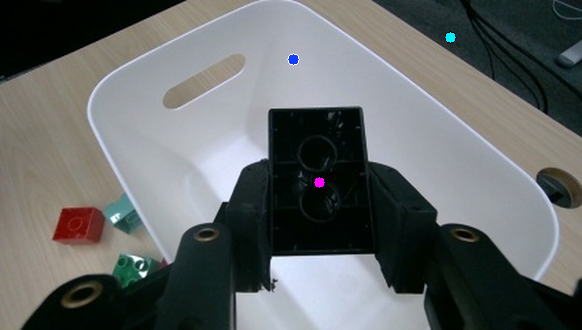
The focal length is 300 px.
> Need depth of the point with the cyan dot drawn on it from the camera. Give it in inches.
About 53.9 inches.
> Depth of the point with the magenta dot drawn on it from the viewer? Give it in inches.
About 3.4 inches.
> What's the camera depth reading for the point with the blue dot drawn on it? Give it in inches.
About 11.1 inches.
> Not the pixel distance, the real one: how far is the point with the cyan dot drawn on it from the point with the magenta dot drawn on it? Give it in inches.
About 62.6 inches.
